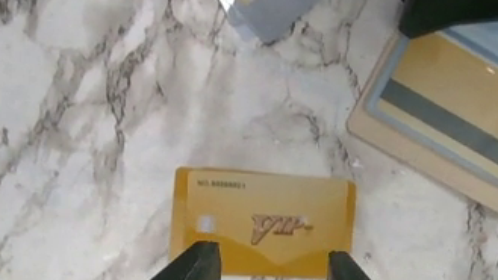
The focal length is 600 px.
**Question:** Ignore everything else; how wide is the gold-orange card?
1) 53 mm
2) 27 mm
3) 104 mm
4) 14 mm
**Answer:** 1)

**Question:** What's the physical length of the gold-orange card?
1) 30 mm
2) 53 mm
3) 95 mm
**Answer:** 3)

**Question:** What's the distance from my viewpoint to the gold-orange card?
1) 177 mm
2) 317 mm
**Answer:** 2)

